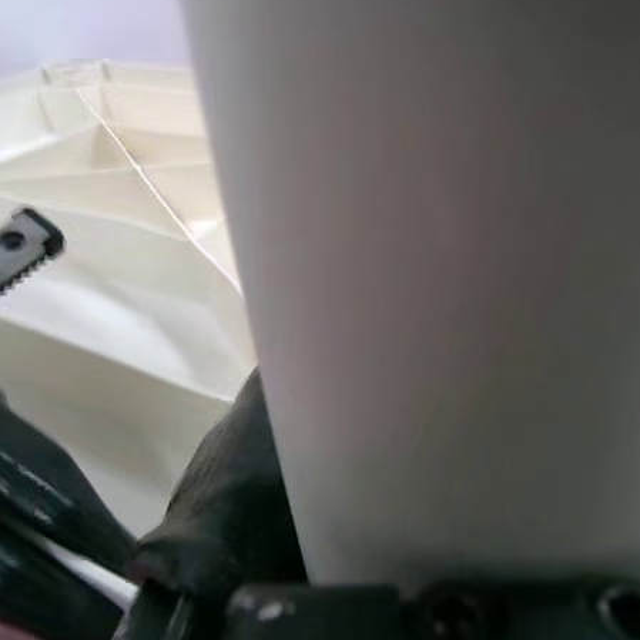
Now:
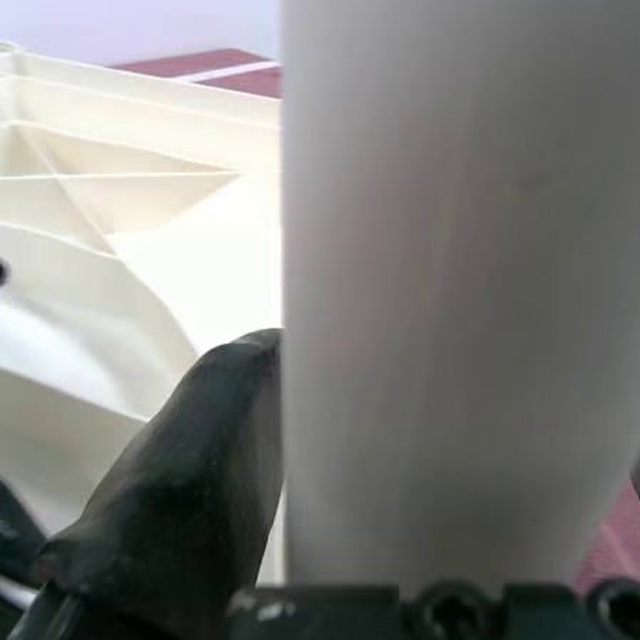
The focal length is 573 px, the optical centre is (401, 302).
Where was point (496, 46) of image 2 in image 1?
out of view
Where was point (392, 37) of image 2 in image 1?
out of view
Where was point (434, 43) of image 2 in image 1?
out of view
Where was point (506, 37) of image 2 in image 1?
out of view
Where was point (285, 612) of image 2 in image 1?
on the gripper
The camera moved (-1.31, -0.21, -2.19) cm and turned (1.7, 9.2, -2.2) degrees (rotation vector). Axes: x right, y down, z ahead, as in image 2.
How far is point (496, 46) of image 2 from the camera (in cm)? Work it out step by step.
Same point in image 1: out of view, so can't triangulate
Depth by eye: about 3.8 cm
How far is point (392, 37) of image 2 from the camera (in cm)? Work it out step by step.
Same point in image 1: out of view, so can't triangulate
Depth by eye: about 4.2 cm
